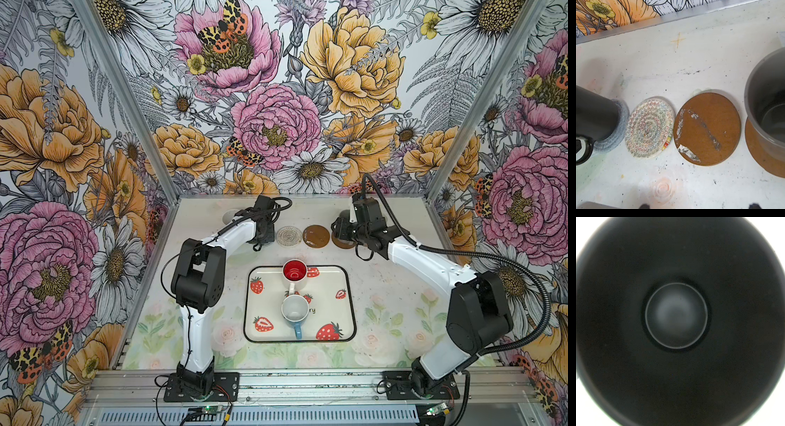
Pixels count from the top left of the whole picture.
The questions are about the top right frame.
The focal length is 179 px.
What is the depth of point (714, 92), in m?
0.303
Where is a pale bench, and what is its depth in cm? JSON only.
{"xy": [725, 186], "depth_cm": 25.3}
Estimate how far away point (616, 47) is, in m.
0.442
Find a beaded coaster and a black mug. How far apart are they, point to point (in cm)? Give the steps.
Beaded coaster: at (650, 127), depth: about 32.3 cm
Black mug: at (578, 108), depth: about 27.5 cm
Offset in the image plane: about 10.3 cm
Depth offset = 32.3 - 27.5 = 4.8 cm
Straight-line distance = sqrt(offset in the image plane^2 + depth offset^2) = sqrt(10.3^2 + 4.8^2) = 11.4 cm
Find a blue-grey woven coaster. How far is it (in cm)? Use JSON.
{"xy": [611, 140], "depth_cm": 34.5}
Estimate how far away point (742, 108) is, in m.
0.276
